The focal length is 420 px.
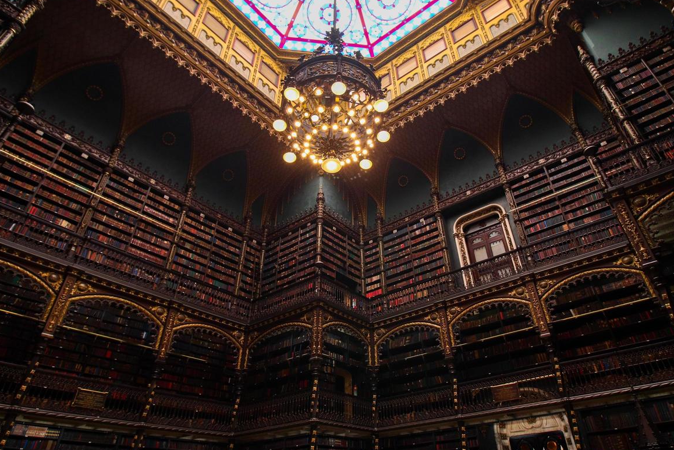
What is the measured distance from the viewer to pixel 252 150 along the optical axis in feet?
39.6

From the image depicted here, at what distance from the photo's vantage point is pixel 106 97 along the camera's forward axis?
394 inches

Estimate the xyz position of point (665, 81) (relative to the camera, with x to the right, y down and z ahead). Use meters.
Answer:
(5.82, -2.55, 6.99)

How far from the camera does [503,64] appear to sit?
9.65 metres

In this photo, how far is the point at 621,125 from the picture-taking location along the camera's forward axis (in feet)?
23.2

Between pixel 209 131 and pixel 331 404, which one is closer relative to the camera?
pixel 331 404

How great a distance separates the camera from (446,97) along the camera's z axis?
10.5 meters

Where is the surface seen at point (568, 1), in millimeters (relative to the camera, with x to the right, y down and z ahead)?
(4802, -4622, 8219)

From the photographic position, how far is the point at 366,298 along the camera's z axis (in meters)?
10.8

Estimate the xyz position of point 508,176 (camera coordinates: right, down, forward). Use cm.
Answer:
(426, -122, 1007)

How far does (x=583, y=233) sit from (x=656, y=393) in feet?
10.3

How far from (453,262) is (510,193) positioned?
7.09ft

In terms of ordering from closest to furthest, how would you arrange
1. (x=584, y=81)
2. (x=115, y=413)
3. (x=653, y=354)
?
(x=653, y=354) < (x=115, y=413) < (x=584, y=81)

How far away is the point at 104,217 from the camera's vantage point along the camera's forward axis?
9.07 meters

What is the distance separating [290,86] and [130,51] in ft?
18.1

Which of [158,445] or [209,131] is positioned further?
[209,131]

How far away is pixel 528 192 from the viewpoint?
9.58 metres

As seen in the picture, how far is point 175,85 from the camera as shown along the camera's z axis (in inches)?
407

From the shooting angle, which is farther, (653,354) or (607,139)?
(607,139)

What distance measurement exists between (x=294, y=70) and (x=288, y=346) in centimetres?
590

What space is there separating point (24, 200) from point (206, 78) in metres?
4.47

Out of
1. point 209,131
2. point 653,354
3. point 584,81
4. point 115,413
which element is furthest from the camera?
point 209,131

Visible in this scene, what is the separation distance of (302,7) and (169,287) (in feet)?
28.8
